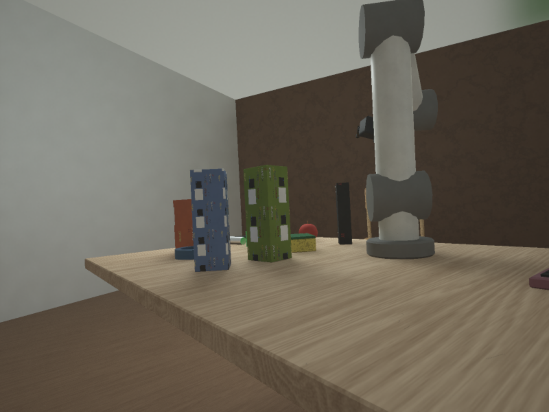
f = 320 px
What depth would a depth sensor at the camera report for the sponge located at (302,242)?
83.2 centimeters

how far away is the box located at (343,213) from the sponge located at (302,242)
18.8 centimeters

How far from the camera would you say the box located at (343,213) is?
94.7 centimeters

Under 400 centimeters from the camera, pixel (169,364)? True or false?
True

Is pixel (18,367) nearer to the point the photo was taken from than pixel (211,327)? True or false?
False

Looking at this photo, what's the depth of pixel (219,261)?
63.2 centimeters

